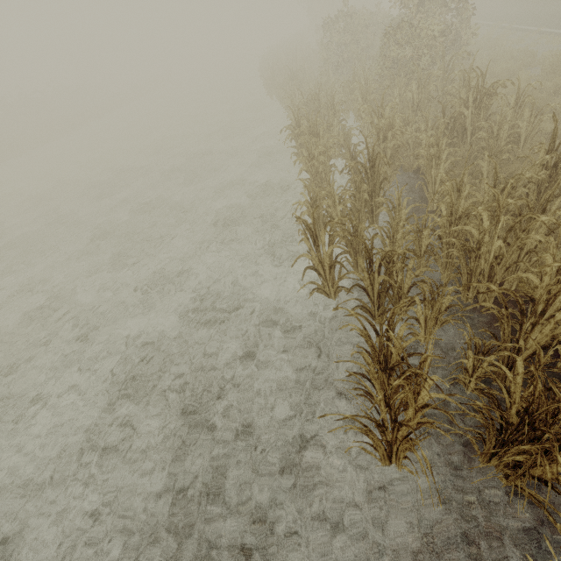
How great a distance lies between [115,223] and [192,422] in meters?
9.26

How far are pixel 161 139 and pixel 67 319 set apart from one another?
17368mm

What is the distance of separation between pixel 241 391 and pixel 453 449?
2.86 m

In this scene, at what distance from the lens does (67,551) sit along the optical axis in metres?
3.47

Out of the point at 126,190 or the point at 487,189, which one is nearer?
the point at 487,189

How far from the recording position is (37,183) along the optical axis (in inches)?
786

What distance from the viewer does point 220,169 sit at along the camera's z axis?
1217 centimetres

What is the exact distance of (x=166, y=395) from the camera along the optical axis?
185 inches

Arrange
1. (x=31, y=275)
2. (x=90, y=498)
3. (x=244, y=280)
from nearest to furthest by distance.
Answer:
(x=90, y=498) < (x=244, y=280) < (x=31, y=275)

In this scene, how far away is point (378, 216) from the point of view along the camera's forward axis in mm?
6188

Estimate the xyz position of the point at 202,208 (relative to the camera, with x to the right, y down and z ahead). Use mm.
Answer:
(-2727, -2514, 9750)

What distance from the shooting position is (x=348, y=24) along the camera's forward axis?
1434 centimetres

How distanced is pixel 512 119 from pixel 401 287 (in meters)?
5.54

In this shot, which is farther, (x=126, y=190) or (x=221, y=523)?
(x=126, y=190)

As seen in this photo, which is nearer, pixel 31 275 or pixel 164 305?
pixel 164 305

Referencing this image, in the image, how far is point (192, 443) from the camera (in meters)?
4.03

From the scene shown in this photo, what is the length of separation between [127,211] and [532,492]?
1299 centimetres

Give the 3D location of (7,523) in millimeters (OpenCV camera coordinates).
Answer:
(-3787, 3374, 3891)

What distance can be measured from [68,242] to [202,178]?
5.65 metres

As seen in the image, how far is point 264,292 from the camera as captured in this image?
5898mm

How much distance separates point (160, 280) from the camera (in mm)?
7191

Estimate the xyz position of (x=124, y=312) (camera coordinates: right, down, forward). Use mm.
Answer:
(-3660, 753, 6598)

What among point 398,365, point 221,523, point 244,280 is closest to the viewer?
point 398,365
